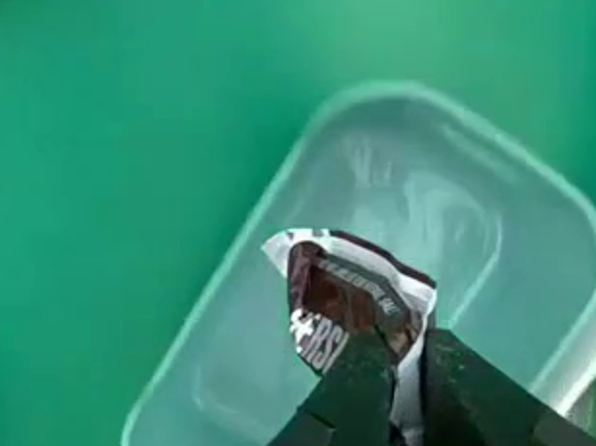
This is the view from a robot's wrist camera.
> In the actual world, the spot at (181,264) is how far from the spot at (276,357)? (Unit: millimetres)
That's roughly 51 millimetres.
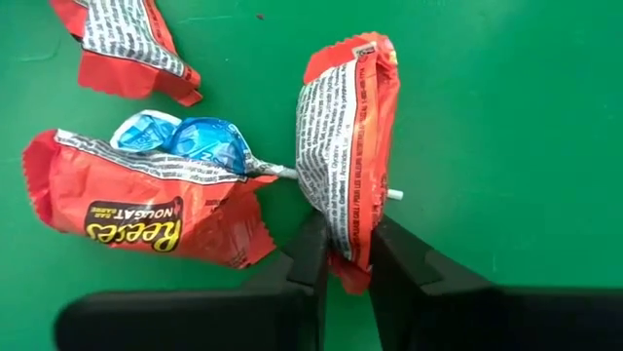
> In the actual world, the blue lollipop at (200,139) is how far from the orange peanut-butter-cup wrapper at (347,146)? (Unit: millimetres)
That's roughly 45 millimetres.
